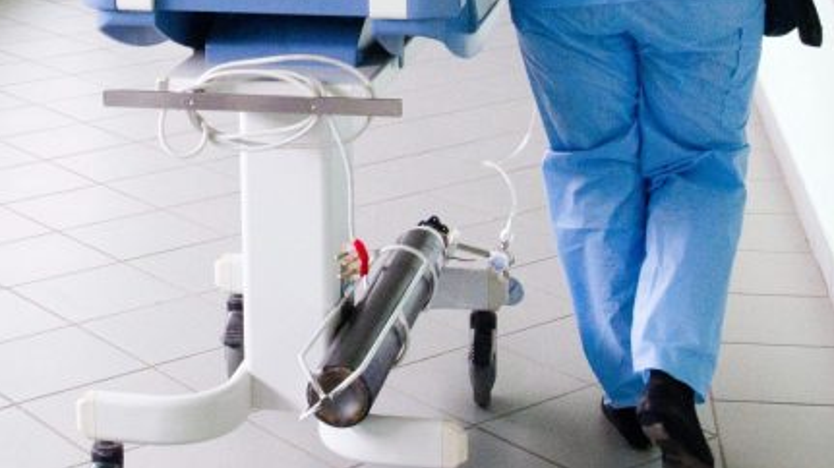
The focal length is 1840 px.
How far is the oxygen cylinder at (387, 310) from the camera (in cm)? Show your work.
Edge pixels: (434, 217), (325, 425)
Physical size ≈ 36.2 cm
Apparent size = √((434 − 325)² + (425 − 217)²) = 235 px
Distance from the camera = focal length × physical size ÷ apparent size = 1840 × 36.2 ÷ 235 = 283.4 cm
